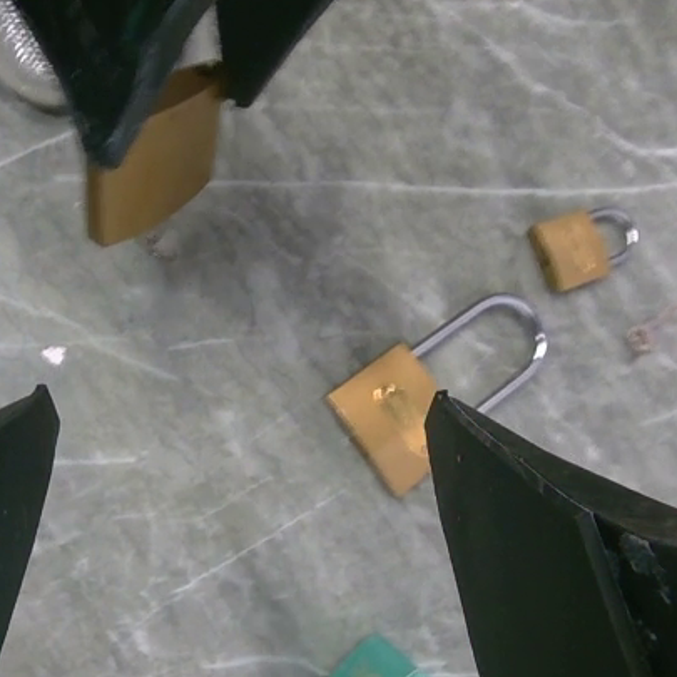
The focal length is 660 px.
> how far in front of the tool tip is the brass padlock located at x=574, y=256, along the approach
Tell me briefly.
6.3 inches ahead.
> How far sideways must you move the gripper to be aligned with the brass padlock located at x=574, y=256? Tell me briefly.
Close to 6.3 inches right.
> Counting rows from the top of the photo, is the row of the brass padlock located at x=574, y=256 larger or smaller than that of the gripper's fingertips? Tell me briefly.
The row number is smaller for the brass padlock located at x=574, y=256.
